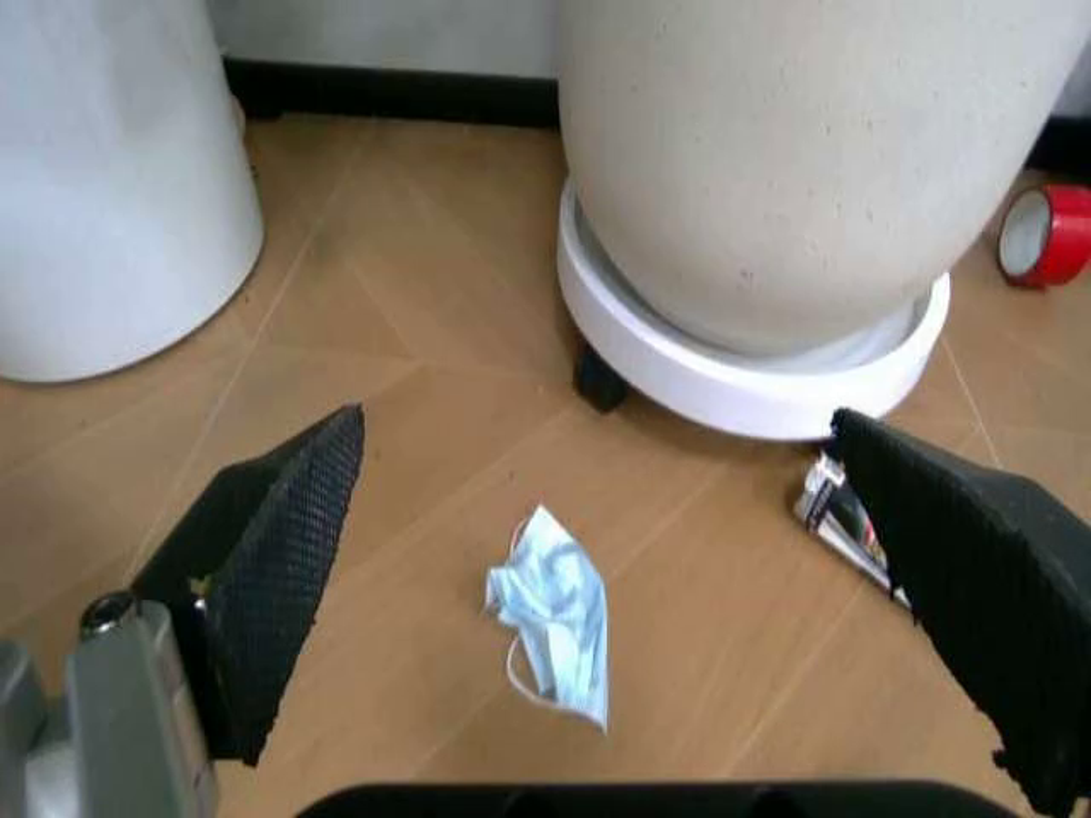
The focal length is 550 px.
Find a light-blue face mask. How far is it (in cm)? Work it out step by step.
Location: (548, 592)
Edge pixels: (500, 620), (606, 617)
Apparent size = sqrt((606 - 500)^2 + (620 - 617)^2) = 106 px
Actual size ≈ 8.4 cm
Depth = focal length * actual size / apparent size = 550 * 8.4 / 106 = 43.6 cm
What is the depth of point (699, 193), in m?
0.389
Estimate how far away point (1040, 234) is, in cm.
64.0
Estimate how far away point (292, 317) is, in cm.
66.0
